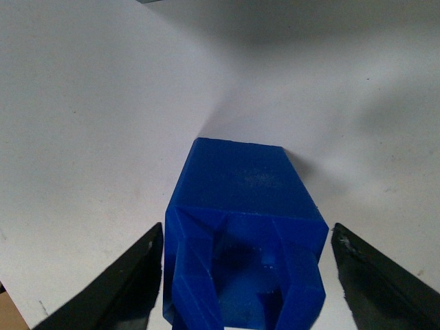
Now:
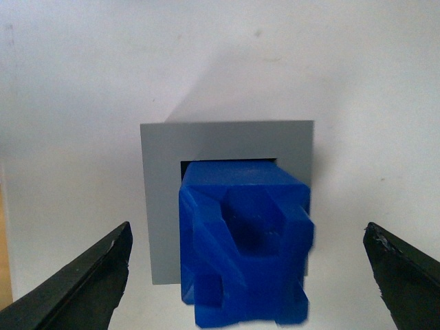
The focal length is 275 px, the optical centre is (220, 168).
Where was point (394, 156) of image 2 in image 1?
out of view
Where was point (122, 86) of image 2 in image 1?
out of view
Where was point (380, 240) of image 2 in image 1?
on the gripper
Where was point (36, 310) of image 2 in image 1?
on the gripper
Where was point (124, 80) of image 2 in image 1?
out of view
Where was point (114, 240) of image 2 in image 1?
on the gripper
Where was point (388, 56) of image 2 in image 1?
out of view
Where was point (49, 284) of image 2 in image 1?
on the gripper
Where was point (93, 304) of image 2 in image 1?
on the gripper
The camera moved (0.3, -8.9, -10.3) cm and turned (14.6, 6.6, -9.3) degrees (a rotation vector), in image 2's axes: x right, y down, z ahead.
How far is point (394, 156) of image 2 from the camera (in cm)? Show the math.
Same point in image 1: out of view, so can't triangulate
Depth by eye ≈ 23.9 cm
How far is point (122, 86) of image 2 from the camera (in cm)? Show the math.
Same point in image 1: out of view, so can't triangulate
Depth by eye ≈ 21.3 cm
